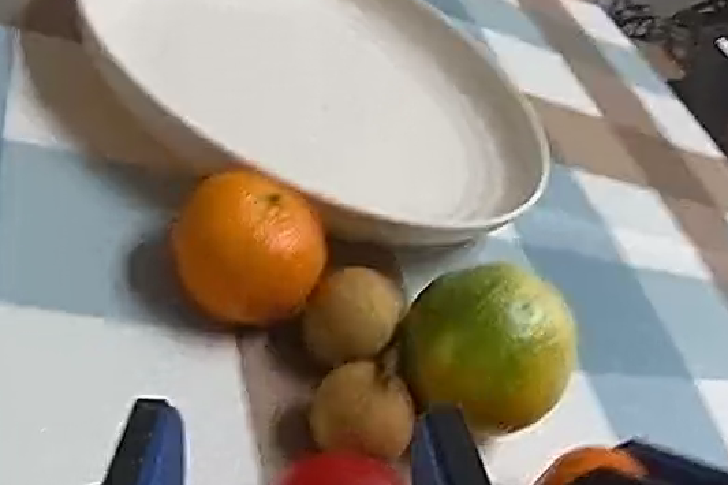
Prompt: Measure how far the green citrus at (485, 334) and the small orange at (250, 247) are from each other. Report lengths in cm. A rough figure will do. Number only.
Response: 7

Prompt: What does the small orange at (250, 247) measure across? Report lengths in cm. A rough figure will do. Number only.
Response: 4

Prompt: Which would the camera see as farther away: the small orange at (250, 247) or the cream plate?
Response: cream plate

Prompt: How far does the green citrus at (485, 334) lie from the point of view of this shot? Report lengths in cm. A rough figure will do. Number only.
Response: 23

